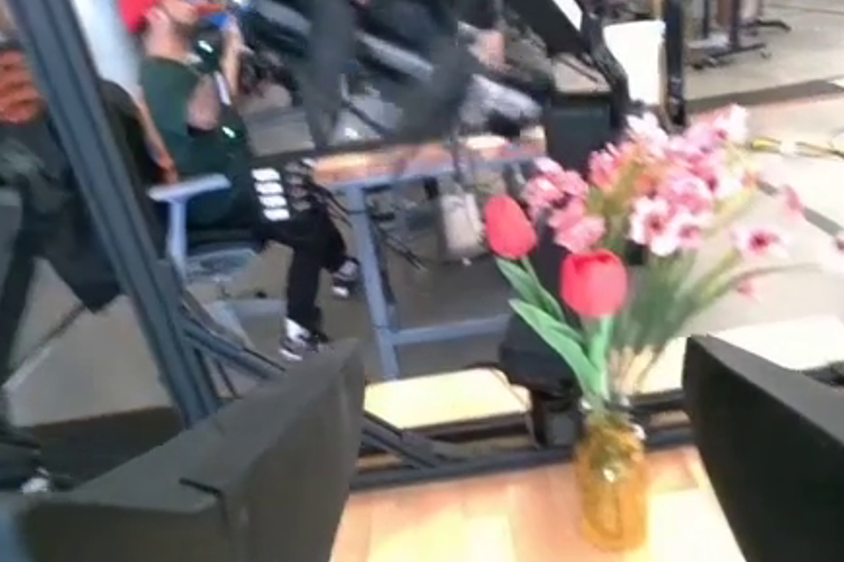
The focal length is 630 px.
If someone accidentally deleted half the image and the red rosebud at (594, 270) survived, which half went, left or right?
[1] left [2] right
1
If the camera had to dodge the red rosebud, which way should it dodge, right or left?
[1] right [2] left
2
